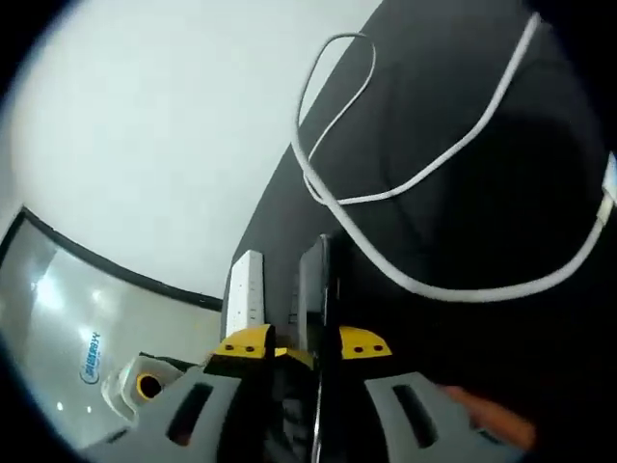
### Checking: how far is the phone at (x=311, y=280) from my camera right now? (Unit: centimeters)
13.5 cm

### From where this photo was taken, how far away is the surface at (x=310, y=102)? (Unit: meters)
0.378 m

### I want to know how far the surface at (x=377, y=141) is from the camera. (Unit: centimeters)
14.1 cm

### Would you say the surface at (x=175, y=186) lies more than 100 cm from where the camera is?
No

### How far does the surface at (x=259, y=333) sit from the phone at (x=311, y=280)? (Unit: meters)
0.052 m

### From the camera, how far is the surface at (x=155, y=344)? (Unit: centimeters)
53.8 cm

